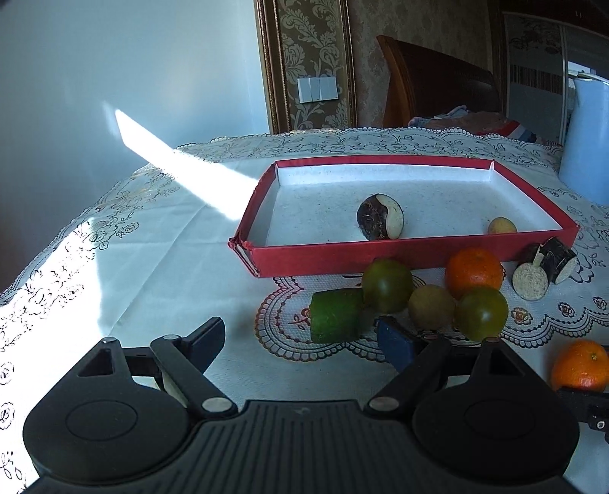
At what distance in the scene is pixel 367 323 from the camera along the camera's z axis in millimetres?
173

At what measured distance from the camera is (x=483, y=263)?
163 mm

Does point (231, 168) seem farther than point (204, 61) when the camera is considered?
No

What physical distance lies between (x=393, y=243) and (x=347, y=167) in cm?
18.8

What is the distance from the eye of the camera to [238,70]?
73.7 cm

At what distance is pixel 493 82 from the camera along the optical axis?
1.818m

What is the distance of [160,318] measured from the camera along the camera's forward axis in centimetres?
18.6

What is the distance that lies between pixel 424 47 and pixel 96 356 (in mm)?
1750

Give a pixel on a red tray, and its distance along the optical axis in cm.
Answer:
[381,255], 19.3 cm

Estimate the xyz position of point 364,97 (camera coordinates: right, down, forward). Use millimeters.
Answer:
(276, -674, 1083)

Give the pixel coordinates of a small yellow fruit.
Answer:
(502,227)

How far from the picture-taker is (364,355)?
6.06 inches

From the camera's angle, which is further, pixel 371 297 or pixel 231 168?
pixel 231 168

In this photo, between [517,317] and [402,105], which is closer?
[517,317]

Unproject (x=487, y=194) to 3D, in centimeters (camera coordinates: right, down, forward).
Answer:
(24.2, -7.6, 30.4)

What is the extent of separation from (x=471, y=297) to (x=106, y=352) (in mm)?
182

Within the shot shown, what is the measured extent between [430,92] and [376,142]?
1020mm

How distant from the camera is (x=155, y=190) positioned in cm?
42.1

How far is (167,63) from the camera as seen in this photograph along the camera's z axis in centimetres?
62.2

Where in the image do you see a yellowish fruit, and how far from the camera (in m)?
(432, 306), 0.153 m
